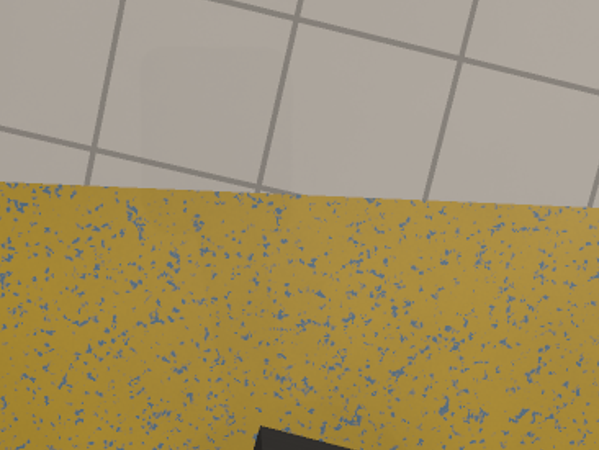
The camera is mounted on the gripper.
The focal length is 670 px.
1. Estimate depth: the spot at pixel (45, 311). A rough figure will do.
0.15 meters
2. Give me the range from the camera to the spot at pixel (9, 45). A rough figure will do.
0.15 meters
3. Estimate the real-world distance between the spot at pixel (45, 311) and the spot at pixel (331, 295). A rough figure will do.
0.07 meters
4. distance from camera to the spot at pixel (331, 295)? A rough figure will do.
0.16 meters
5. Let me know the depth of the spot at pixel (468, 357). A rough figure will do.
0.16 meters
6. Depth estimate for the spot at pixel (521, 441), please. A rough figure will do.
0.16 meters
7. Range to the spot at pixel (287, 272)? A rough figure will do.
0.16 meters
